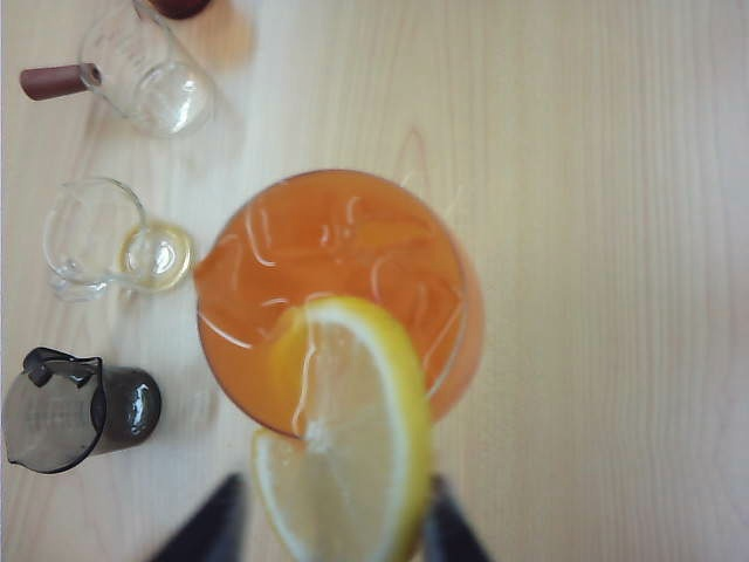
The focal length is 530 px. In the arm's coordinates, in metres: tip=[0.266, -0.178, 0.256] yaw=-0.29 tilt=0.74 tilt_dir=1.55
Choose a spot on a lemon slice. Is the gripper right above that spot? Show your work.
Lemon slice: pixel (344, 446)
Going straight down, the gripper lands at: (361, 479)
Error right in the image ≈ -0.004 m
Error up in the image ≈ 0.006 m
Image right, in the arm's axes = (cos(yaw), sin(yaw)) = (cos(-0.29), sin(-0.29)) = (0.958, -0.286)
Image up, in the arm's axes = (-sin(yaw), cos(yaw)) = (0.286, 0.958)
Move = error right × image right + error up × image up = -0.004 × (0.958, -0.286) + 0.006 × (0.286, 0.958) = (-0.002, 0.007) m
Goal = tip + move = (0.266, -0.178) + (-0.002, 0.007) = (0.264, -0.171) m
Distance to move = √((-0.002)² + 0.007²) = 0.007 m
Lined up (within 0.02 m)? 0.007 < 0.02, so yes
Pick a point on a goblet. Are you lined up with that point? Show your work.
Goblet: pixel (339, 269)
Going straight down, the gripper lands at: (361, 479)
Error right in the image ≈ -0.005 m
Error up in the image ≈ 0.044 m
Image right, in the arm's axes = (cos(yaw), sin(yaw)) = (cos(-0.29), sin(-0.29)) = (0.958, -0.286)
Image up, in the arm's axes = (-sin(yaw), cos(yaw)) = (0.286, 0.958)
Move = error right × image right + error up × image up = -0.005 × (0.958, -0.286) + 0.044 × (0.286, 0.958) = (0.008, 0.044) m
Goal = tip + move = (0.266, -0.178) + (0.008, 0.044) = (0.274, -0.134) m
Distance to move = √(0.008² + 0.044²) = 0.045 m
Lined up (within 0.02 m)? 0.045 ≥ 0.02, so no
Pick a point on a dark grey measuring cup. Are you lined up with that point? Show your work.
Dark grey measuring cup: pixel (70, 409)
Going straight down, the gripper lands at: (361, 479)
Error right in the image ≈ -0.214 m
Error up in the image ≈ 0.005 m
Image right, in the arm's axes = (cos(yaw), sin(yaw)) = (cos(-0.29), sin(-0.29)) = (0.958, -0.286)
Image up, in the arm's axes = (-sin(yaw), cos(yaw)) = (0.286, 0.958)
Move = error right × image right + error up × image up = -0.214 × (0.958, -0.286) + 0.005 × (0.286, 0.958) = (-0.204, 0.066) m
Goal = tip + move = (0.266, -0.178) + (-0.204, 0.066) = (0.062, -0.112) m
Distance to move = √((-0.204)² + 0.066²) = 0.214 m
Lined up (within 0.02 m)? 0.214 ≥ 0.02, so no
